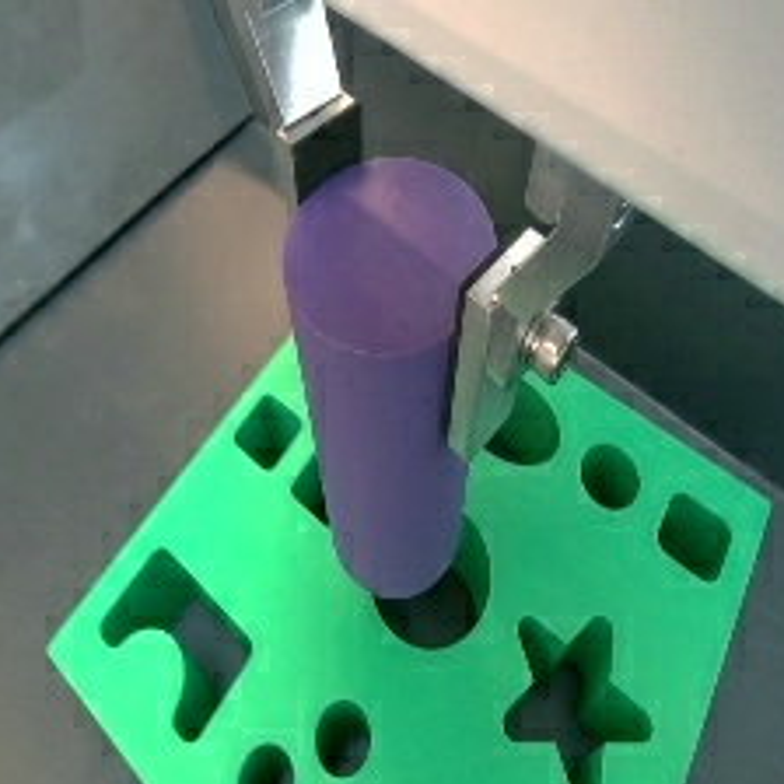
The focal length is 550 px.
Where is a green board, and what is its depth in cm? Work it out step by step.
Location: (299, 736)
Edges: (127, 545), (701, 728)
Size in the image = sqrt((701 - 127)^2 + (728 - 545)^2) = 602 px
True size: about 24.7 cm
Distance from the camera = focal length * true size / size in the image = 550 * 24.7 / 602 = 22.6 cm
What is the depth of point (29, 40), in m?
0.382
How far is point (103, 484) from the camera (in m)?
0.324
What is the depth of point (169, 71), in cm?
42.6
